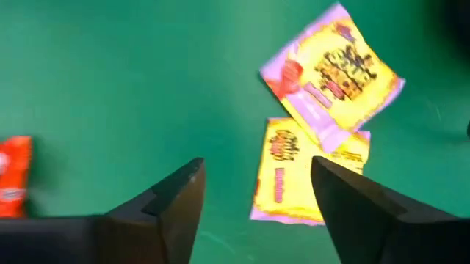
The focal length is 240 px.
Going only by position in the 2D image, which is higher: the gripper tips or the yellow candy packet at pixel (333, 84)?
the yellow candy packet at pixel (333, 84)
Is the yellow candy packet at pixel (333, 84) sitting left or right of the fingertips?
right
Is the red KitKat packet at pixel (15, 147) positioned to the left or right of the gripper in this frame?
left
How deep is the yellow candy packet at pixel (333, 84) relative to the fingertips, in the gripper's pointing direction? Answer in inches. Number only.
3.1
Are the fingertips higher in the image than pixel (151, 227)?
yes
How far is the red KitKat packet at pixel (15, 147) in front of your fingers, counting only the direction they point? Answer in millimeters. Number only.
50
